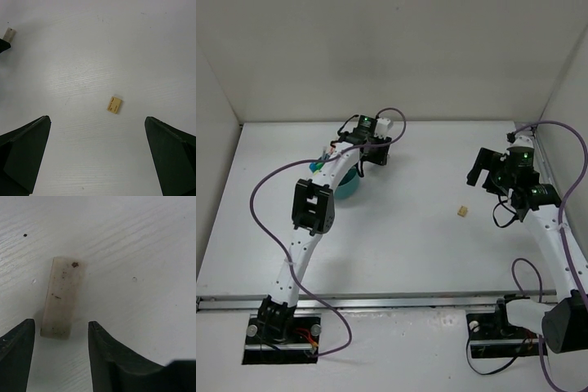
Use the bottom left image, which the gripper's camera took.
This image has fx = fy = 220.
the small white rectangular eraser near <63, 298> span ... 2 inches
